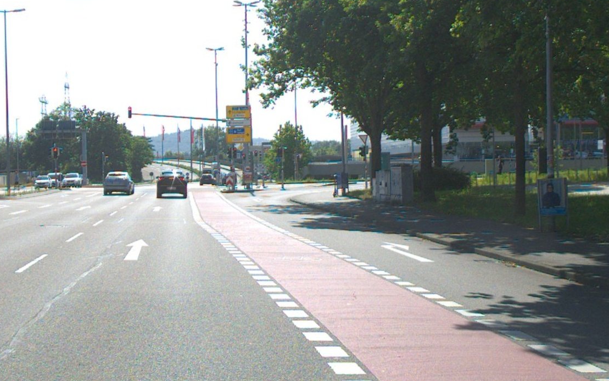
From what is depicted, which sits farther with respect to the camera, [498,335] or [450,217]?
[450,217]

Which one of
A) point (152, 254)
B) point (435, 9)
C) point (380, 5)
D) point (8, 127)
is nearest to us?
point (152, 254)

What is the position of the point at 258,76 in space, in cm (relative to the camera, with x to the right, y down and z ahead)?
(-229, -543, 4401)

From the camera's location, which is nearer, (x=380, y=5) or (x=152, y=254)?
(x=152, y=254)

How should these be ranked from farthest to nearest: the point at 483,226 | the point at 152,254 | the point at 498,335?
the point at 483,226 > the point at 152,254 > the point at 498,335

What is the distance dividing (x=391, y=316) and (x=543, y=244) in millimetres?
9439

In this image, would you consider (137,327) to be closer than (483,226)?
Yes

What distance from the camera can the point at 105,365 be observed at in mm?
7060

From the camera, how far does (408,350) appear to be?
7923 mm

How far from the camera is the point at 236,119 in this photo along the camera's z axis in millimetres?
69670

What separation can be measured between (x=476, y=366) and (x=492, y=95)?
26527 mm

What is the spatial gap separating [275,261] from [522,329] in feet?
23.1

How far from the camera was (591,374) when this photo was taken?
7.14 metres

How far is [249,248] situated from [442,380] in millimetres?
11792

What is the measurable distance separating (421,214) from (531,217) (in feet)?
19.8

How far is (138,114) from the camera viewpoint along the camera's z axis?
226 ft

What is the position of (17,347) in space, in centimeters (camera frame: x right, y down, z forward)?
(-253, 132, 770)

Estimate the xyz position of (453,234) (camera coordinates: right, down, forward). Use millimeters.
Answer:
(3621, 1024, 21934)

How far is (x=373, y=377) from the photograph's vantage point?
6941 mm

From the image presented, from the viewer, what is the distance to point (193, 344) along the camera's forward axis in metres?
8.03

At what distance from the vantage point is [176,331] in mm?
8612

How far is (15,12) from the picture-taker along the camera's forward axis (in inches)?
1945

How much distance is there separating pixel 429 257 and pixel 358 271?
3002 millimetres
